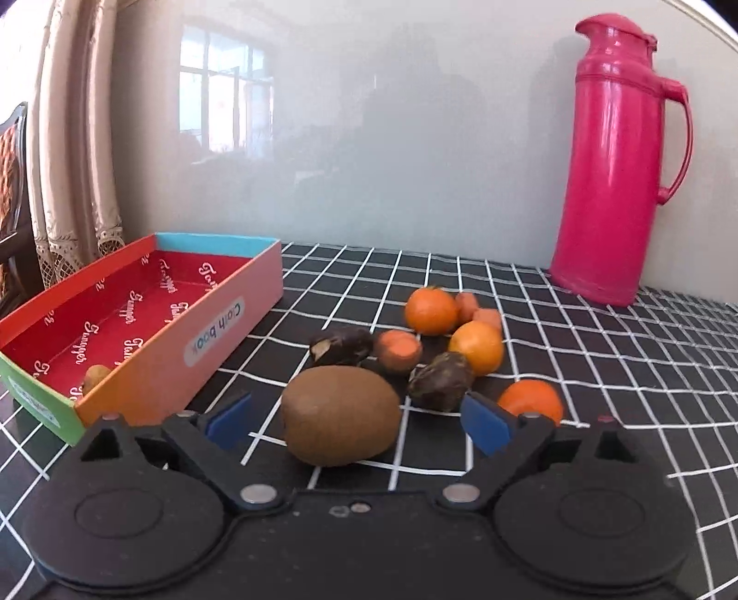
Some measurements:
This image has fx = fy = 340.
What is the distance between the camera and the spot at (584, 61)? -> 26.7 centimetres.
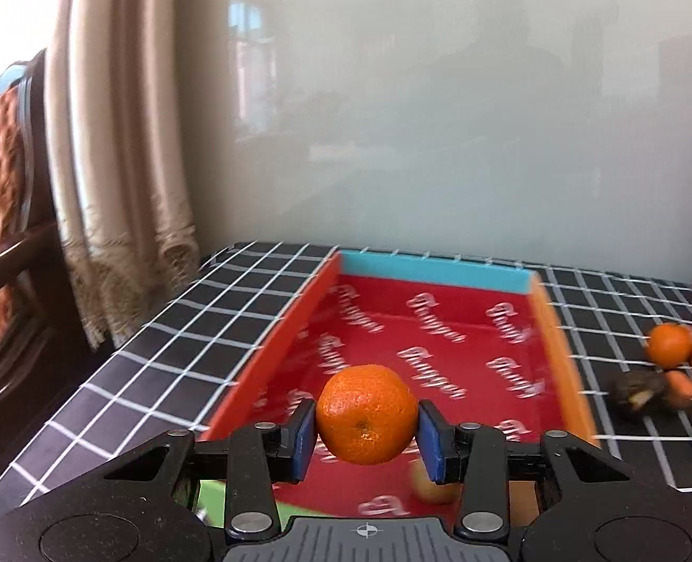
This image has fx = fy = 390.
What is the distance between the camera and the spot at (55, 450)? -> 19.7 centimetres.
